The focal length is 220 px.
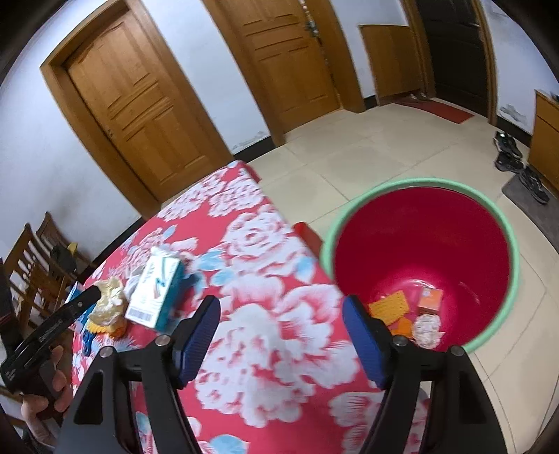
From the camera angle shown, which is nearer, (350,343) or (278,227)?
(350,343)

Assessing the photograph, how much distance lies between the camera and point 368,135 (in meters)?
1.359

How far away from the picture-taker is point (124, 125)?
1.287 meters

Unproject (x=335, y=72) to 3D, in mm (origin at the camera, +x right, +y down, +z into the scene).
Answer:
(530, -1646, 1537)

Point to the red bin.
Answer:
(503, 265)

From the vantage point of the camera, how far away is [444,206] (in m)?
0.243

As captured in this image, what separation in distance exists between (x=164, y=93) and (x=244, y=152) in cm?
89.4

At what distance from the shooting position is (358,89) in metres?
1.506

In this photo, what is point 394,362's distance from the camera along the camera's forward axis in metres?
0.063

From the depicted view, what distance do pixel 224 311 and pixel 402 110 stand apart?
7.211ft

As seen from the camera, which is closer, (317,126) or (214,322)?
(214,322)

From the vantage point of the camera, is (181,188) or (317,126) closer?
(317,126)

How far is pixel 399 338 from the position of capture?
0.071 m

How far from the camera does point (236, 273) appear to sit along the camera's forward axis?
23.5 cm

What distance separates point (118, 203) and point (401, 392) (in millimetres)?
2108

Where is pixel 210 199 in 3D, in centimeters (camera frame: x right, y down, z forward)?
(-12.7, -7.9, 37.3)

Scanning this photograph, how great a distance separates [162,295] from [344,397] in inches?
7.99

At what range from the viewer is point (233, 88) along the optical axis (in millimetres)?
1264
